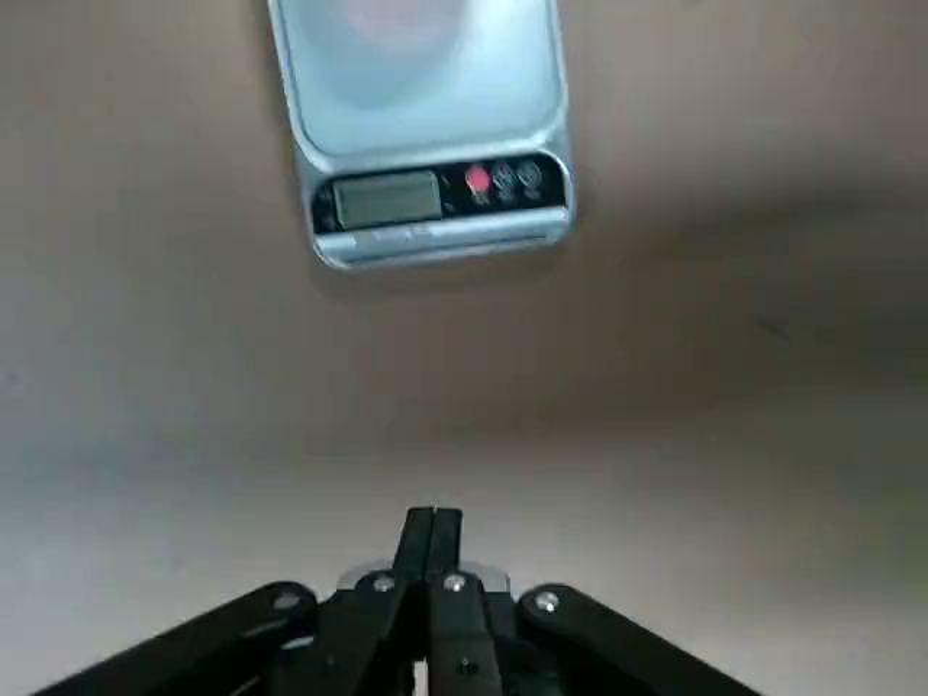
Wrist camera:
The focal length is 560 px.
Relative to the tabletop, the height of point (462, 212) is 2 cm.
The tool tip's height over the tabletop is 19 cm.
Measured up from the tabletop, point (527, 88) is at 3 cm.
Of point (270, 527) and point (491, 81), point (270, 527) is lower.
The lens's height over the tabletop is 34 cm.
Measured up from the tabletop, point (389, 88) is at 3 cm.
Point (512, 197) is 2 cm above the tabletop.
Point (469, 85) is 3 cm above the tabletop.
